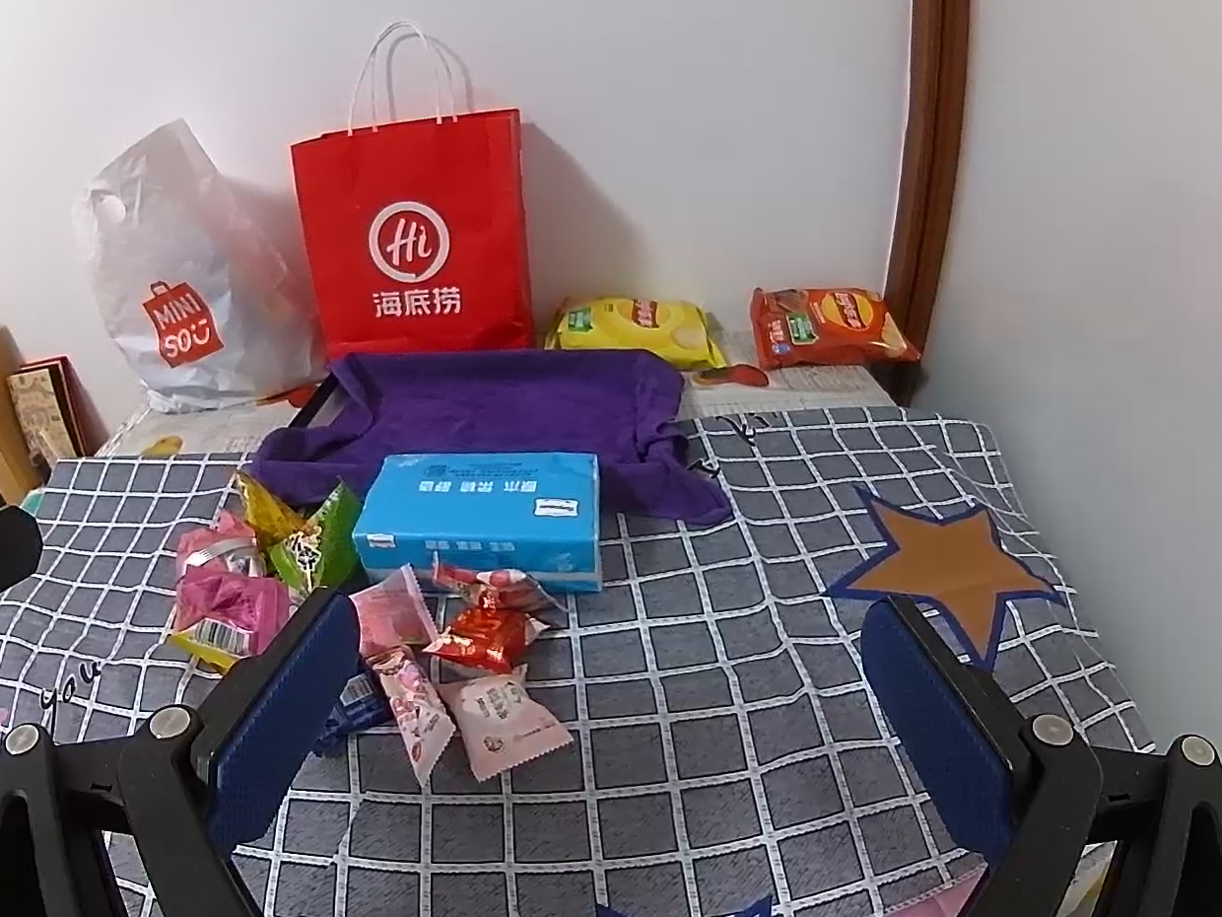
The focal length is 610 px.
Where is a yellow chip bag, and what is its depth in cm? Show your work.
Position in the image: (633, 327)
Endpoints: (558, 314), (720, 343)
Size in pixels = √((720 − 558)² + (343 − 314)²) = 165 px
Physical size ≈ 18.1 cm
Distance from the camera = focal length × physical size ÷ size in pixels = 610 × 18.1 ÷ 165 = 66.9 cm
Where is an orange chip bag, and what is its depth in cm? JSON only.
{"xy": [830, 325], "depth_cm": 66.7}
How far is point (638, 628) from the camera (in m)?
0.362
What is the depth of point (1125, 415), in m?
0.371
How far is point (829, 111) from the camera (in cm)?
61.0
